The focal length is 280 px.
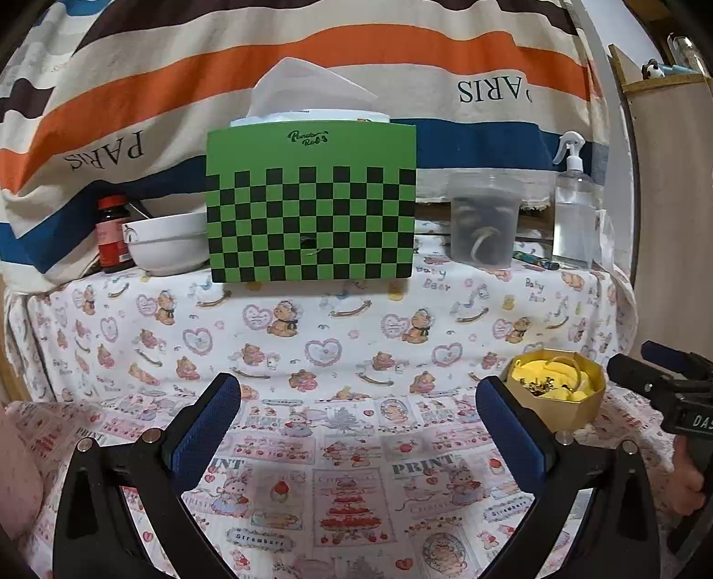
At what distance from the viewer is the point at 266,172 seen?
0.644 ft

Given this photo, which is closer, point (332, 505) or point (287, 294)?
point (332, 505)

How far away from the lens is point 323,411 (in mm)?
265

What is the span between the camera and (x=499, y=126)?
0.28 meters

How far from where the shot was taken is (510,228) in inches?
10.91

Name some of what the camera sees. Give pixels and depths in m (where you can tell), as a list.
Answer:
- red-capped bottle [114,235]
- white bowl [168,244]: 0.218 m
- spray bottle [574,210]: 0.306 m
- clear tub [483,219]
- green checked tissue box [312,205]: 0.209 m

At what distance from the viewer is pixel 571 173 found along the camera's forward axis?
11.38 inches

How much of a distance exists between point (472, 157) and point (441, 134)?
0.182ft

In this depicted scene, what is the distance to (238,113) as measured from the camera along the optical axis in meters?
0.27

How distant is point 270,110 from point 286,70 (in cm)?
4.8

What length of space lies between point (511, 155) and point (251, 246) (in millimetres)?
327

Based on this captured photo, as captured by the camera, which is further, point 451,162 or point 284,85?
point 451,162

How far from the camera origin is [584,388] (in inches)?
8.76

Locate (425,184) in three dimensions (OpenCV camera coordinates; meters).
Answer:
(0.085, -0.130, 0.322)

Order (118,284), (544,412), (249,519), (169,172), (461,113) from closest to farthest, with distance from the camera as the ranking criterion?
1. (249,519)
2. (544,412)
3. (118,284)
4. (169,172)
5. (461,113)

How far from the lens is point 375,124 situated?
19.4cm

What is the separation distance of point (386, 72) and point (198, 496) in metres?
0.46

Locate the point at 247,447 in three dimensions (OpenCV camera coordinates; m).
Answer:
(-0.095, 0.136, 0.201)
